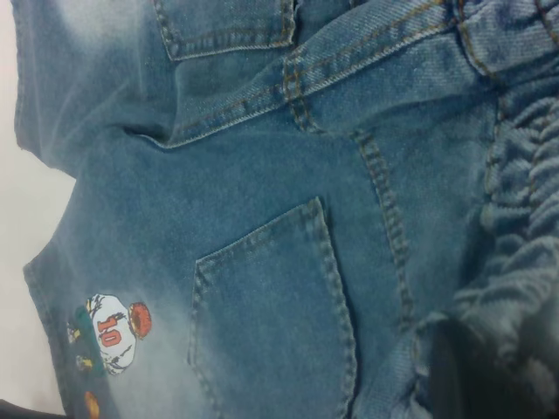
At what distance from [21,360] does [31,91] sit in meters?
0.300

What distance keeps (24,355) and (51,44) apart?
1.115 feet

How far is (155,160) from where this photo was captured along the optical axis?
0.345 metres

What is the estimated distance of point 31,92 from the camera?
457 mm

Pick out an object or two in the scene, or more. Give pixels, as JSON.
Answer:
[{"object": "ruched waistband", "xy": [514, 262]}]

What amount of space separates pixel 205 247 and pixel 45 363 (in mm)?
318

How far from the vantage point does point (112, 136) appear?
377 mm

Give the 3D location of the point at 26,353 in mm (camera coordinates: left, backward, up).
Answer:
(265, -571, -149)

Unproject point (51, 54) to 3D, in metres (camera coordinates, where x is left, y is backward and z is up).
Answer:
(0.175, -0.418, 0.125)

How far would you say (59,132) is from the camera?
1.419ft

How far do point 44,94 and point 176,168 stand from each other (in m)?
0.180

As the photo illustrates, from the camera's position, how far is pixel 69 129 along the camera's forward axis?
16.57 inches

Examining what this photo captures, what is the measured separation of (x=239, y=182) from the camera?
303 millimetres

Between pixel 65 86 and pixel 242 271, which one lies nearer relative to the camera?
pixel 242 271

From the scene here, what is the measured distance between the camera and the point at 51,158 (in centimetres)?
45.5

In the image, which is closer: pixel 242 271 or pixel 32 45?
pixel 242 271

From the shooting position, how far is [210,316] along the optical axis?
316 millimetres
